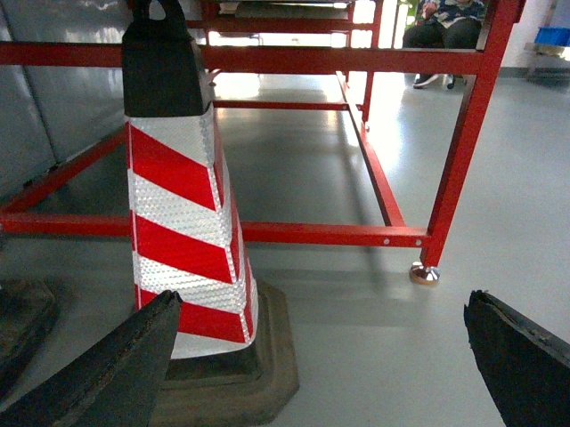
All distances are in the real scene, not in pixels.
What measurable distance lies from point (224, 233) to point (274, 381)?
31.6 centimetres

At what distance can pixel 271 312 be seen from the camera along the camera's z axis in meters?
0.80

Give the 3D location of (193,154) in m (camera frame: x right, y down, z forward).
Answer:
(-0.136, -0.092, 0.489)

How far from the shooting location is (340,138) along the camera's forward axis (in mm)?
1899

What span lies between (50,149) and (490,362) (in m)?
1.56

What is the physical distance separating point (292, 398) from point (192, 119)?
0.52m

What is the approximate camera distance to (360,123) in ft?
5.42

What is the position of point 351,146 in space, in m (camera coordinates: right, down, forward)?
(0.292, -0.376, 1.786)

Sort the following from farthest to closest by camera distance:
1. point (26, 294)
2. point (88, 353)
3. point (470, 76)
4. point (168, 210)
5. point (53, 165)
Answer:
1. point (53, 165)
2. point (26, 294)
3. point (470, 76)
4. point (168, 210)
5. point (88, 353)

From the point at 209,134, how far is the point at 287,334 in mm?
463

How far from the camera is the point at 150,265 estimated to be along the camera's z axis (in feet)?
1.81

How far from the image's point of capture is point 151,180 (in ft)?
1.63

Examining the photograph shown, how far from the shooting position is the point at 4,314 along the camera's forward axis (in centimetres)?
74.3

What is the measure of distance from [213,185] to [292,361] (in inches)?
15.87

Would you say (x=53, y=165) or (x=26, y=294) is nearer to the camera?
(x=26, y=294)

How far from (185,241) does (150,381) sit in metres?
0.47

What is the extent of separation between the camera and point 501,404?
0.09 metres

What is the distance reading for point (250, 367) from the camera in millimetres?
663

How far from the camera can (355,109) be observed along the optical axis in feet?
6.04

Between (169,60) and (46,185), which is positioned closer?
(169,60)

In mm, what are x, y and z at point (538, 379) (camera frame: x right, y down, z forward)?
(52, 34, 76)

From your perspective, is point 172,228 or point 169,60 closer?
point 169,60

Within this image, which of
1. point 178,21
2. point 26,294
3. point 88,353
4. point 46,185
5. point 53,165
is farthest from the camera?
point 53,165
